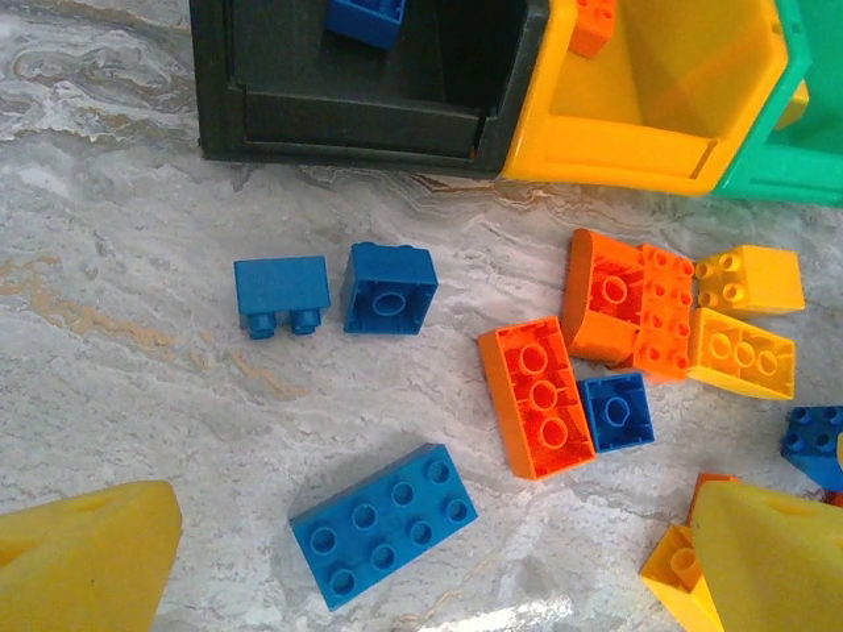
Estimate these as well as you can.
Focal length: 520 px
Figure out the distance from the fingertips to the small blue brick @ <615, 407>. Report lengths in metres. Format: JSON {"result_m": 0.164}
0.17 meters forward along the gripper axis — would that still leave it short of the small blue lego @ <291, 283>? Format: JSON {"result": false}
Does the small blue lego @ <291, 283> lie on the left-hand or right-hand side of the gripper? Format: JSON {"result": "left"}
